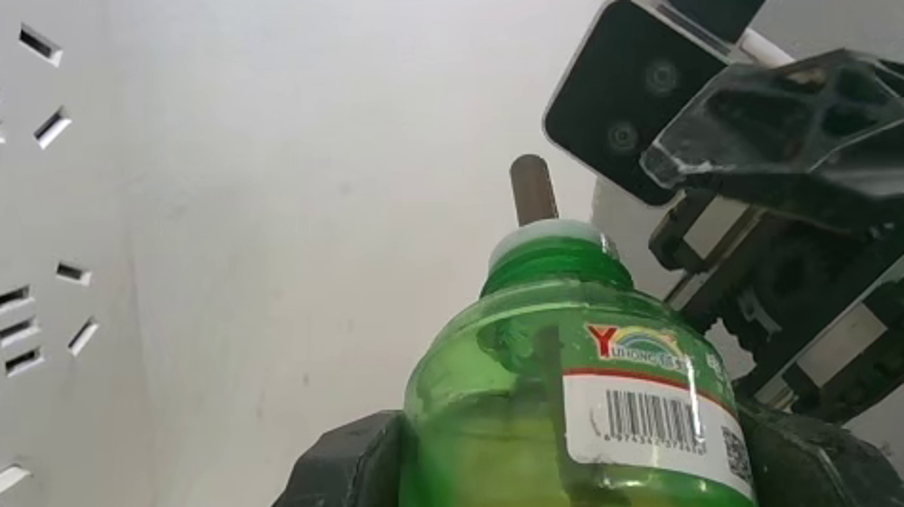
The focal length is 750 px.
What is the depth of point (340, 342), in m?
0.327
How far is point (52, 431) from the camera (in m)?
0.157
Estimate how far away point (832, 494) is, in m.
0.071
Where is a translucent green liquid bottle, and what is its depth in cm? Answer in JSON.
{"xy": [575, 486], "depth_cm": 7.6}
